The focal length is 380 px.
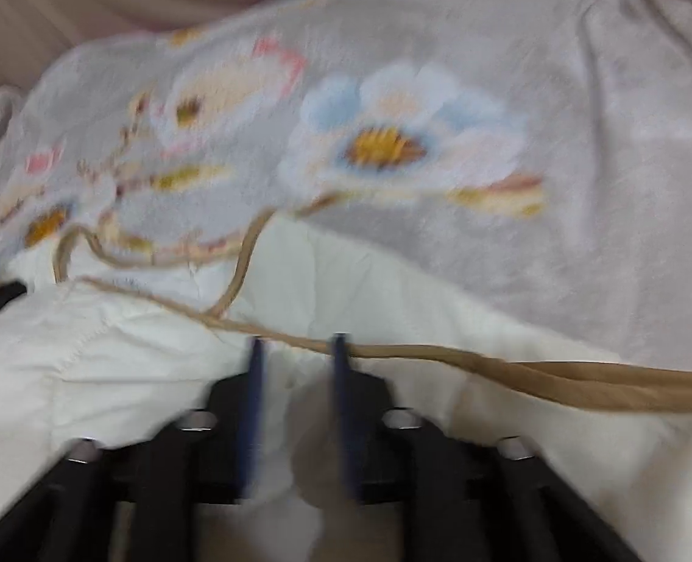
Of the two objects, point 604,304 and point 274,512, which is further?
point 604,304

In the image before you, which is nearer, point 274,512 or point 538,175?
point 274,512

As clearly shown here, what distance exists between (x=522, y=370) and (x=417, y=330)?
42mm

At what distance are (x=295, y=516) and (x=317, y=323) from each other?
7.5 centimetres

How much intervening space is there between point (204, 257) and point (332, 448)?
142 mm

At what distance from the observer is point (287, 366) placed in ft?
0.454

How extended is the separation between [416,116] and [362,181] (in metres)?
0.077

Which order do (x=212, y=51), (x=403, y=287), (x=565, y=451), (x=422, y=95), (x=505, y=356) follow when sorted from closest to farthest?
1. (x=565, y=451)
2. (x=505, y=356)
3. (x=403, y=287)
4. (x=422, y=95)
5. (x=212, y=51)

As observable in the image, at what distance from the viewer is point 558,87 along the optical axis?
23.6cm

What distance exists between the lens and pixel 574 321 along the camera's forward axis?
5.99 inches

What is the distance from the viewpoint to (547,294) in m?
0.163

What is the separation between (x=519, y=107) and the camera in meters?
0.239

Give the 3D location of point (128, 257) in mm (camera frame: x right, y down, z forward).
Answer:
(-147, -15, 227)

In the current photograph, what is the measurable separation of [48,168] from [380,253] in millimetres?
457

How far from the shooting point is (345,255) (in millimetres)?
161

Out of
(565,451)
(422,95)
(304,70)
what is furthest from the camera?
(304,70)

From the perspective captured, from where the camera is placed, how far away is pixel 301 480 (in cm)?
11.5

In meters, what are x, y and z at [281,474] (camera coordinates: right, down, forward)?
(-0.020, 0.067, 0.117)

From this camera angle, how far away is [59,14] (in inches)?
15.81

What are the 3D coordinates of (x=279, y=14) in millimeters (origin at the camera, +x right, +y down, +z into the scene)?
(-72, -325, 375)

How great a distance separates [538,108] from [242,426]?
0.909 feet

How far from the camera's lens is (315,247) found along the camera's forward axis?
166 millimetres
